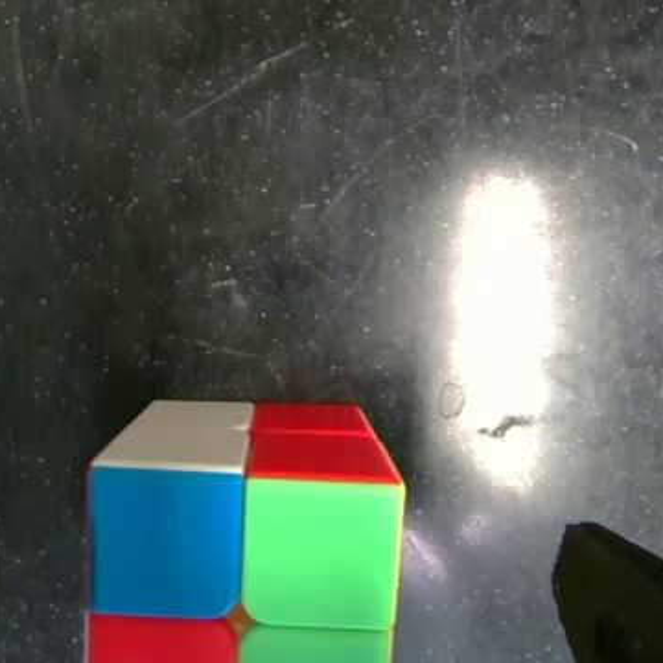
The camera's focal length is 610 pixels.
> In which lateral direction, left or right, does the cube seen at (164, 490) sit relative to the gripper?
Left.
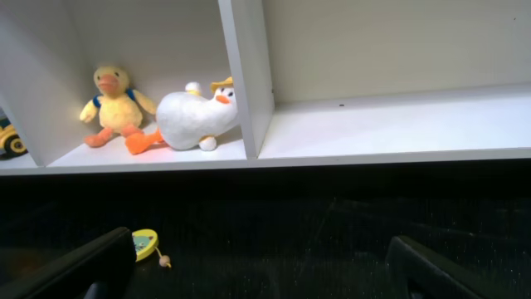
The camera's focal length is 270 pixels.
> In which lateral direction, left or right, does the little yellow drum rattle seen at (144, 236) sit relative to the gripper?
Left.
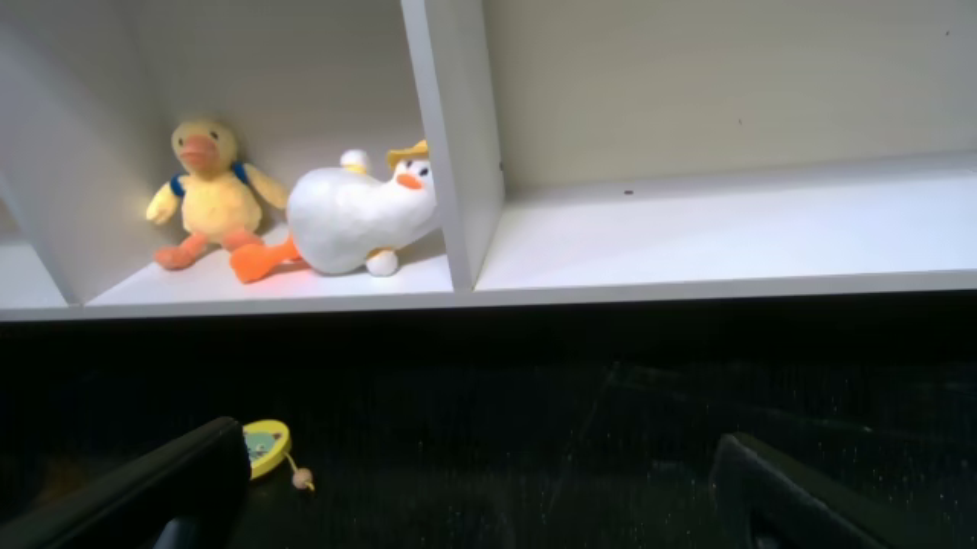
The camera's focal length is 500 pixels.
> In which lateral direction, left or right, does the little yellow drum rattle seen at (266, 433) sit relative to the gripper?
Left.
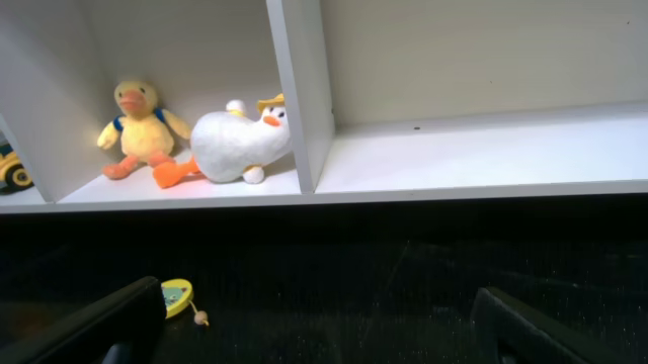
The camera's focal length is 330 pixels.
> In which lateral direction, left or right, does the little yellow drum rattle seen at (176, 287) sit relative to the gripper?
Left.
